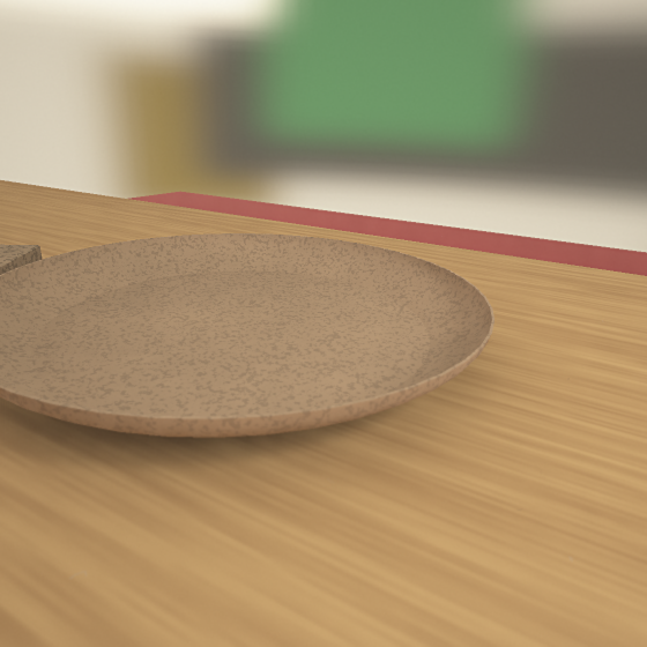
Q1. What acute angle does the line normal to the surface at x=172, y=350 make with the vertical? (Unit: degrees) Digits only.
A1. 0

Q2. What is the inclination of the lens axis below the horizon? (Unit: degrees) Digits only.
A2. 22

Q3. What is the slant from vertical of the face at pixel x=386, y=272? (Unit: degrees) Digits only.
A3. 56

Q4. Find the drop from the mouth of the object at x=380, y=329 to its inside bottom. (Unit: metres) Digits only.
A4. 0.023

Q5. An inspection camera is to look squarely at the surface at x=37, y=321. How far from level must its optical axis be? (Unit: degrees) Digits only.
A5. 67

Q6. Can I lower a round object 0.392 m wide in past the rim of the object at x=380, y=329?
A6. No.

